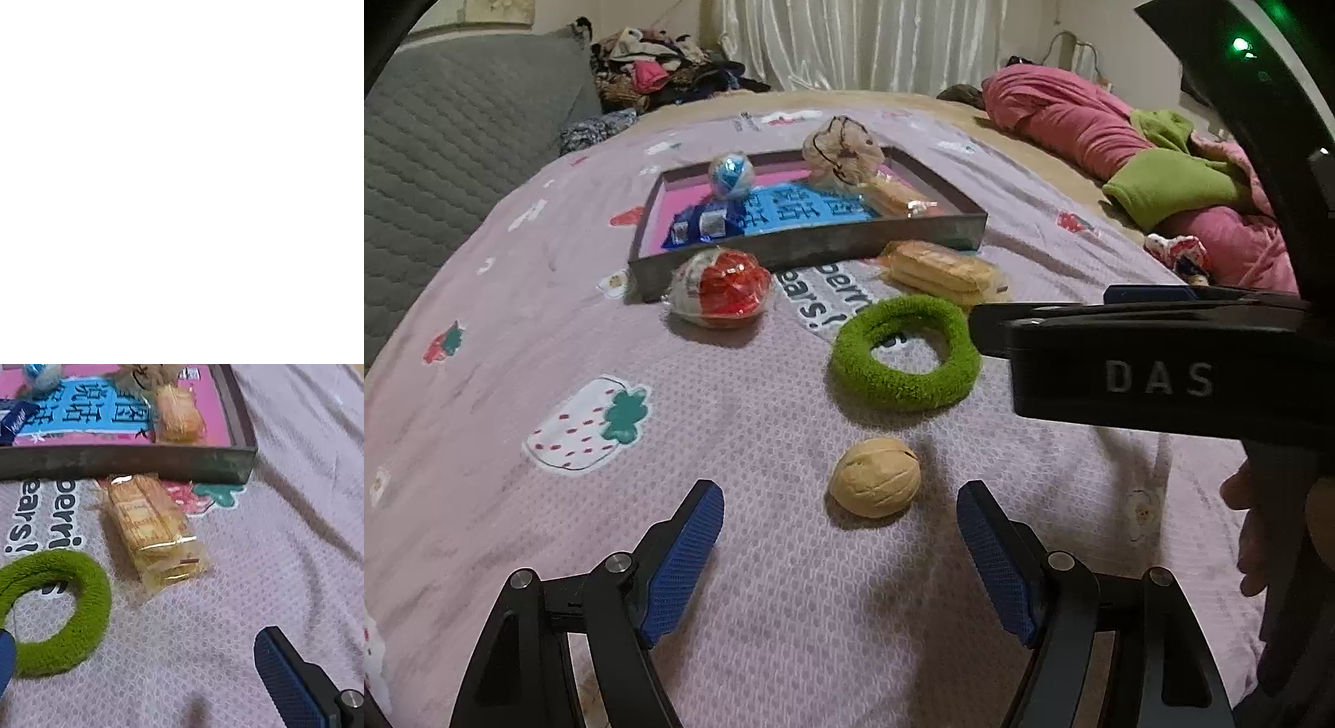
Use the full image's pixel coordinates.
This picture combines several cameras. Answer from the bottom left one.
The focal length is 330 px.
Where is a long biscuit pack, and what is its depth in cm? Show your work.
Location: (154, 530)
Opposite edges: (122, 543), (183, 513)
Size in pixels = √((183 − 122)² + (543 − 513)²) = 68 px
Real size ≈ 4.1 cm
Distance = focal length × real size / size in pixels = 330 × 4.1 / 68 = 19.9 cm
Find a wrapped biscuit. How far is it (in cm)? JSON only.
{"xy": [179, 412], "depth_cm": 27.2}
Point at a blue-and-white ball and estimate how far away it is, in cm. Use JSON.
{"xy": [43, 367], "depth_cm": 31.5}
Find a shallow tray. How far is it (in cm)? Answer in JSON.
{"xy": [87, 463], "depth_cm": 25.8}
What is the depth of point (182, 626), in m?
0.176
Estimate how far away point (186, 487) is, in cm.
26.0
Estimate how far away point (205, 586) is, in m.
0.192
